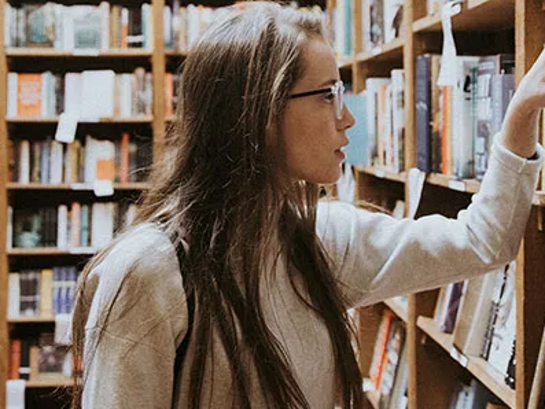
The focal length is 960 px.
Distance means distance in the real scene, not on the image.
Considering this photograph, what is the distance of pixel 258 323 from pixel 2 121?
13.2ft

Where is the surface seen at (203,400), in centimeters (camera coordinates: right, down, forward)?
(-9, 27, 133)

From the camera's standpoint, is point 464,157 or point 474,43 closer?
point 464,157

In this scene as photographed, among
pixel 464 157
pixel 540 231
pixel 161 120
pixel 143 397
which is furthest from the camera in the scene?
pixel 161 120

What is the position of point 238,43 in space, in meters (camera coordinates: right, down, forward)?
(-0.05, -0.24, 1.42)

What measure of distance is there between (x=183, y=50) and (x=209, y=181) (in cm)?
390

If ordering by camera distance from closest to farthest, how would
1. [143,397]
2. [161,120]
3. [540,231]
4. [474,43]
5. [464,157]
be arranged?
[143,397] < [540,231] < [464,157] < [474,43] < [161,120]

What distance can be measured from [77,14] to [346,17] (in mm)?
1995

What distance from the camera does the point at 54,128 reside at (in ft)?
17.6

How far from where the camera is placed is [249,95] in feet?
4.58

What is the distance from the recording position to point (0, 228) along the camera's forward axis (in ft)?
16.8

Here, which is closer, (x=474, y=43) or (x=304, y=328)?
(x=304, y=328)

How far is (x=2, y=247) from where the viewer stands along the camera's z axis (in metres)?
5.12

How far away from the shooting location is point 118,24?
5202 millimetres

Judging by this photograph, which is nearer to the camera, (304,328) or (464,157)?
(304,328)

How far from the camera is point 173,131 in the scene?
152cm

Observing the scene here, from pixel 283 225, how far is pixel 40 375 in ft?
13.1

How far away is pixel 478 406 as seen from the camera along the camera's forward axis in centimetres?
210

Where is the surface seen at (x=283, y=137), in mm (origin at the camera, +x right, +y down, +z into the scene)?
(17, -98, 1430)

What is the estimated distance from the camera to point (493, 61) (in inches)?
74.3

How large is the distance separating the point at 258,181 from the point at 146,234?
184 mm

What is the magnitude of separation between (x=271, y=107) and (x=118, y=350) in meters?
0.41

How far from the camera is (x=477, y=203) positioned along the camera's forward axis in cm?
151
